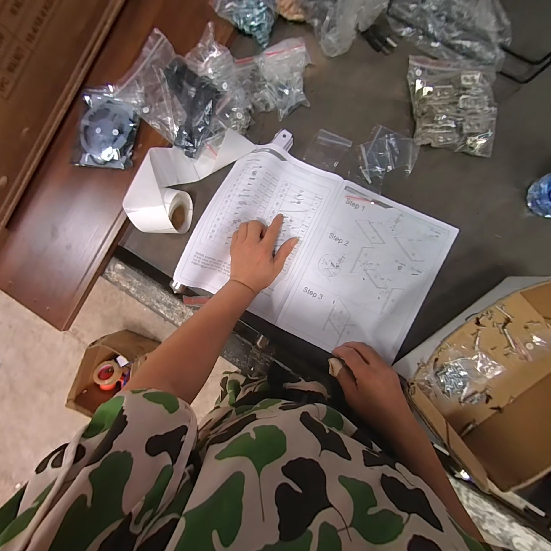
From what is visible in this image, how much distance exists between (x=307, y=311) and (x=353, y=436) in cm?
19.4

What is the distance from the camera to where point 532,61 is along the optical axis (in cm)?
39.3

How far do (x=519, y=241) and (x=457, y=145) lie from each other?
0.19m

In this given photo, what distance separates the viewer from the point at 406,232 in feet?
1.33

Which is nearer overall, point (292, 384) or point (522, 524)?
point (292, 384)

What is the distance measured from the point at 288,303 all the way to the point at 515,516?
0.54m

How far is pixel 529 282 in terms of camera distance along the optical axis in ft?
1.04

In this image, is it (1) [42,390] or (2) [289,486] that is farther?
(1) [42,390]

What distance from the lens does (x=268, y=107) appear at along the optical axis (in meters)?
0.43

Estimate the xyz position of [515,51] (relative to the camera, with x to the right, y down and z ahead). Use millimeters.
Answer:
(414, -388, 410)

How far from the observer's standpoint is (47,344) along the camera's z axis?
1.51 m

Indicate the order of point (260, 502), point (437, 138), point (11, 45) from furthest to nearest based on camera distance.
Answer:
point (11, 45)
point (437, 138)
point (260, 502)

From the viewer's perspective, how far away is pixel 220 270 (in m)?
0.44

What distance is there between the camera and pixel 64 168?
453 millimetres

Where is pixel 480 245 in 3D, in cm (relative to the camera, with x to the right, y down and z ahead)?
(34.1, -5.1, 39.5)

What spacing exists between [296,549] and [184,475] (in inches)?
3.34

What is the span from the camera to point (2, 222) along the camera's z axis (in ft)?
1.50

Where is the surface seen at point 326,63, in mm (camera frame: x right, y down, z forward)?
(92, -379, 423)

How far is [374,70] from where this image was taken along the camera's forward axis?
419 millimetres

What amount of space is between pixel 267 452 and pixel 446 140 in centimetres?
48.1

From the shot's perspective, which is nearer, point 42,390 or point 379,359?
point 379,359

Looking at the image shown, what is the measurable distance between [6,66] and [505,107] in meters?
0.89

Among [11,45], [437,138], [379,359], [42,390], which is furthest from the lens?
[42,390]
